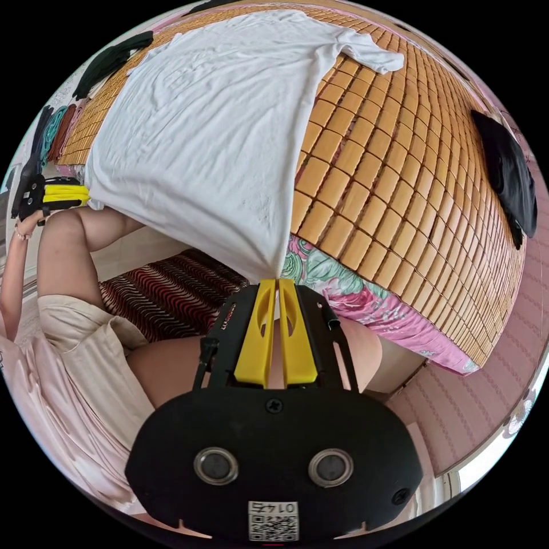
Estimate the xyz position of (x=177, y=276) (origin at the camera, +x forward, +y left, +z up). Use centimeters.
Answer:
(38.8, 25.6, 0.8)

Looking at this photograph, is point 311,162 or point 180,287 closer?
point 311,162

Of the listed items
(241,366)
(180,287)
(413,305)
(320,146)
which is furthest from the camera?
(180,287)

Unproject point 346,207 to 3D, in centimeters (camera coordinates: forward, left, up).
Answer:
(13.4, -7.0, 6.8)

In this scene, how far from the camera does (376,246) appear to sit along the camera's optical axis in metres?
0.141

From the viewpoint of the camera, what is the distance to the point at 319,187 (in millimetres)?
133

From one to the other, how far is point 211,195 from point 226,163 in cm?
3.5

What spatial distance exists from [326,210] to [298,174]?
44 millimetres

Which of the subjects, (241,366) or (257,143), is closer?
(241,366)

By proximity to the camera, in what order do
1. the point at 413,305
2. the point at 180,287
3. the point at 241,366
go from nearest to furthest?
the point at 241,366 < the point at 413,305 < the point at 180,287

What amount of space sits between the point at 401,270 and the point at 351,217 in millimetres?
84

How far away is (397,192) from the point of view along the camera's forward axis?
123 mm

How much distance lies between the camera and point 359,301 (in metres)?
0.168

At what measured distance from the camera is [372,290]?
0.158m

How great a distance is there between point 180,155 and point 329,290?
0.736ft

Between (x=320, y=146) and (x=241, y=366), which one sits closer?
(x=241, y=366)

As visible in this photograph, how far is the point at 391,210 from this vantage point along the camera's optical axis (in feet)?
0.423

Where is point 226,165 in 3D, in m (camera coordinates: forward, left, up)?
(0.130, 0.046, 0.111)

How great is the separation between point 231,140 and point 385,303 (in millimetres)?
243

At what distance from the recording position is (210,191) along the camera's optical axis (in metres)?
0.139

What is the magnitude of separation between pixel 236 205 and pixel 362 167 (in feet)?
0.433

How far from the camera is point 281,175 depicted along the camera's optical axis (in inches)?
5.09

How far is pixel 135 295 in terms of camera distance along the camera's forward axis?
0.919ft
